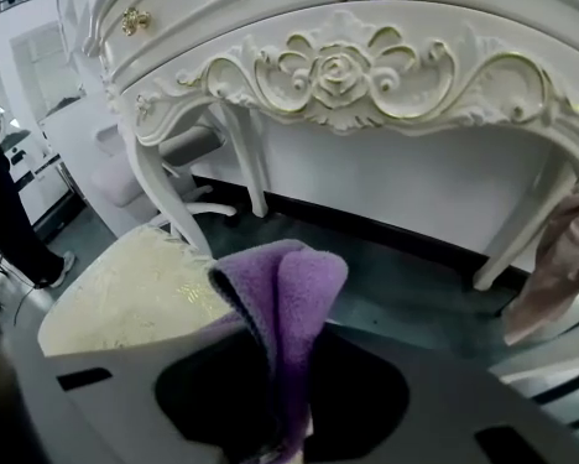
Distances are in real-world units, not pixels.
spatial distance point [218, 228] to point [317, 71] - 860 millimeters
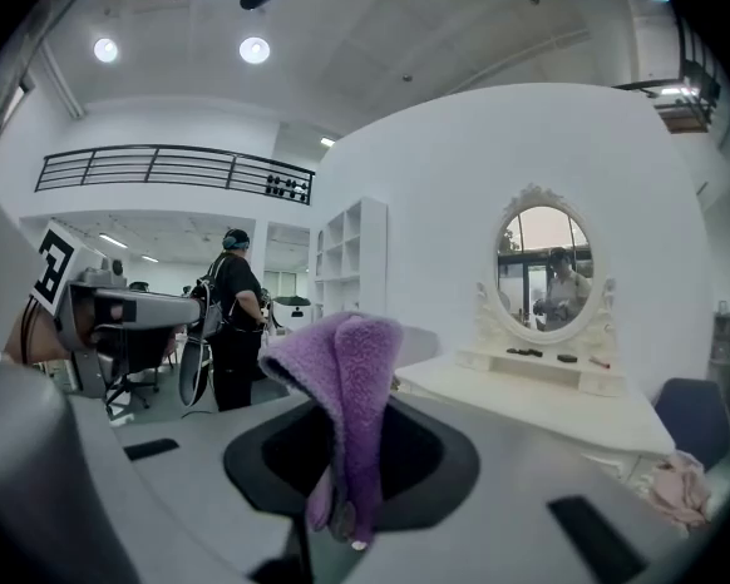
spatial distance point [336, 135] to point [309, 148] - 688 millimeters
